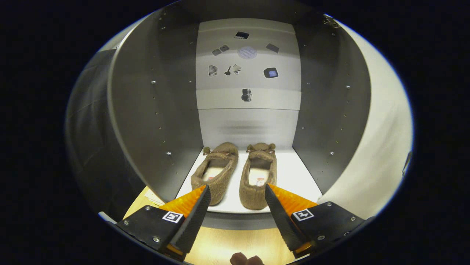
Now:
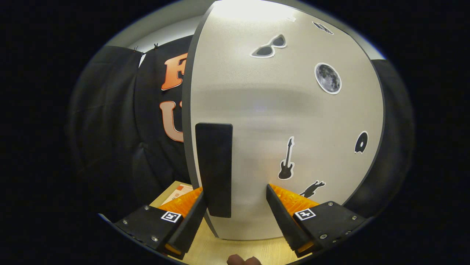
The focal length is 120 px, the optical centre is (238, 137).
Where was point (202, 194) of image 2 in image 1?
on the gripper
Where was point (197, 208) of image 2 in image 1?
on the gripper
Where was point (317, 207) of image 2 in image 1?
on the gripper
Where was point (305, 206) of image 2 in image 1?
on the gripper
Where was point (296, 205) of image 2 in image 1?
on the gripper
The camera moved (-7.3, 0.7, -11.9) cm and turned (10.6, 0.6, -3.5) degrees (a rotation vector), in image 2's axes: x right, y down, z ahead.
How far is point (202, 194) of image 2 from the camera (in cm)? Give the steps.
In image 1: it moves with the camera, so can't triangulate
Depth: about 12.2 cm
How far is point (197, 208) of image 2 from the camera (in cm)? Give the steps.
In image 1: it moves with the camera, so can't triangulate
Depth: about 9.6 cm
